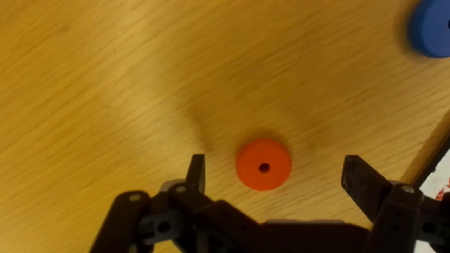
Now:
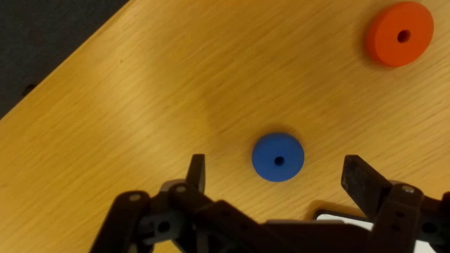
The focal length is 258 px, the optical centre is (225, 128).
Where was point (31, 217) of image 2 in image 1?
[89, 91]
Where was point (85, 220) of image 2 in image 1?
[161, 105]
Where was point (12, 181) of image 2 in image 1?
[74, 30]
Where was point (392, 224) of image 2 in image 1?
on the gripper
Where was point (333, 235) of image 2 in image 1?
on the gripper
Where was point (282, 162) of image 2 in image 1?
moved
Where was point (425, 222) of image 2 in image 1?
on the gripper
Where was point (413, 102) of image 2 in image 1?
out of view
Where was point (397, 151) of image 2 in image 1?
out of view
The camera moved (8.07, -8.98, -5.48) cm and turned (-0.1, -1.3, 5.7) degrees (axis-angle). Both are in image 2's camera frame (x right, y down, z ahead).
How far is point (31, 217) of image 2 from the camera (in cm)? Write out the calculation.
Match in image 1: (89, 91)
Lens distortion: small
Corrected for the turn = (89, 91) rotated by (0.1, 1.3, -5.7) degrees = (93, 104)
Shift in y = 104 − 217 = -113 px
Pixels from centre = 104 − 128 = -24 px
Depth = (focal length × move down − pixels from centre × move ahead) ÷ shift = (258 × (-8.98) − (-24) × (-5.48)) ÷ (-113) = (-2316.84 − 131.52) ÷ (-113) = -2448.36 ÷ (-113) = 21.7 cm
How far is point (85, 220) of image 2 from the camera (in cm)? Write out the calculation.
Match in image 1: (161, 105)
Lens distortion: small
Corrected for the turn = (161, 105) rotated by (0.1, 1.3, -5.7) degrees = (165, 111)
Shift in y = 111 − 220 = -109 px
Pixels from centre = 111 − 128 = -17 px
Depth = (focal length × move down − pixels from centre × move ahead) ÷ shift = (258 × (-8.98) − (-17) × (-5.48)) ÷ (-109) = (-2316.84 − 93.16) ÷ (-109) = -2410 ÷ (-109) = 22.1 cm
